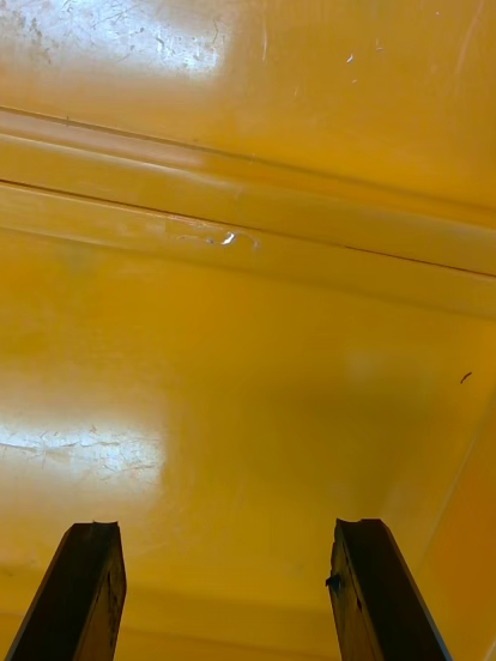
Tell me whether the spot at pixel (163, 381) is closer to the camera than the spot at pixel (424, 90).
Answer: No
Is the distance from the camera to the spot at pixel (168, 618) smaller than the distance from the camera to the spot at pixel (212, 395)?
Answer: No
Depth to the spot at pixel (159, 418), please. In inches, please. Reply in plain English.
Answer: 10.0 inches or so.
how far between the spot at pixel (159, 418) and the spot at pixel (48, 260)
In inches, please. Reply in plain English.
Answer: Around 3.9 inches.
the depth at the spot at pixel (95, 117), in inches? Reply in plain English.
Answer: The depth is 7.8 inches.
